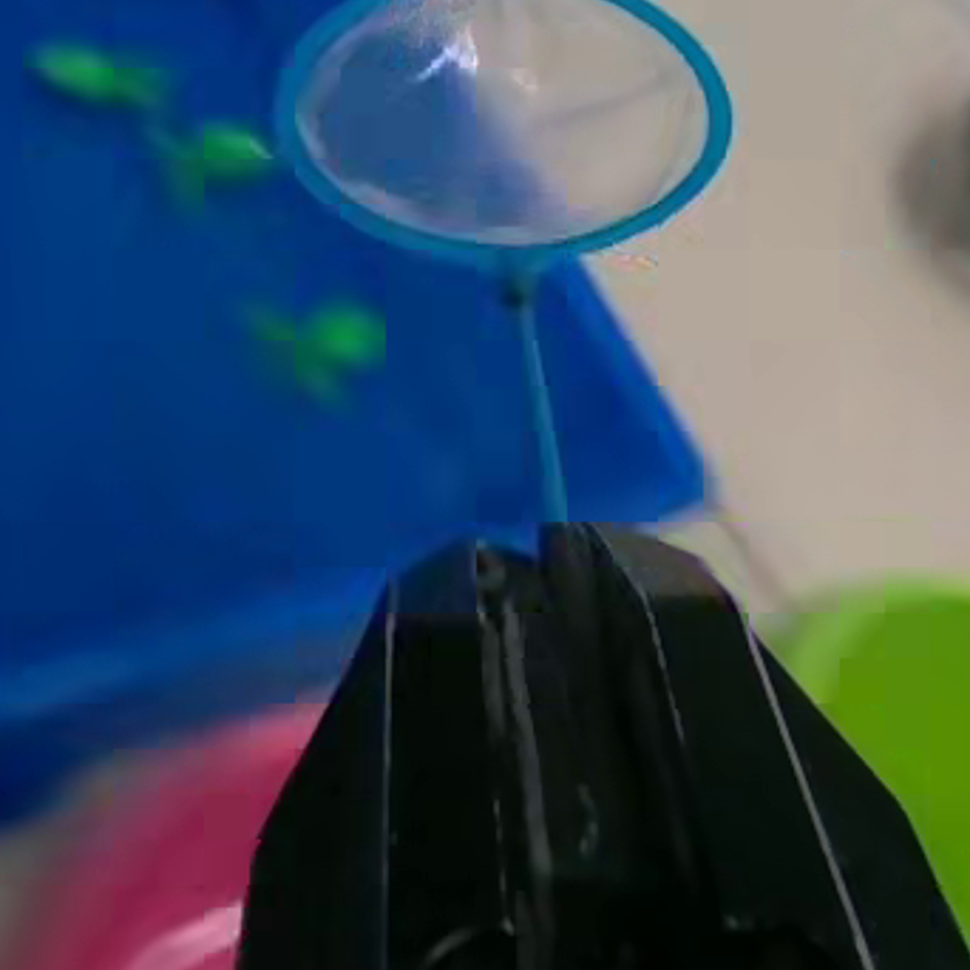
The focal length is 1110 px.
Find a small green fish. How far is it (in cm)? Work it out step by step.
Location: (95, 77)
Edges: (34, 58), (162, 97)
Apparent size = √((162 - 34)² + (97 - 58)²) = 134 px
Physical size ≈ 3.9 cm
Depth = focal length × physical size / apparent size = 1110 × 3.9 / 134 = 32.3 cm
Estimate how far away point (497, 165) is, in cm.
19.0
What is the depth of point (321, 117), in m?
0.19
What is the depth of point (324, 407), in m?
0.30
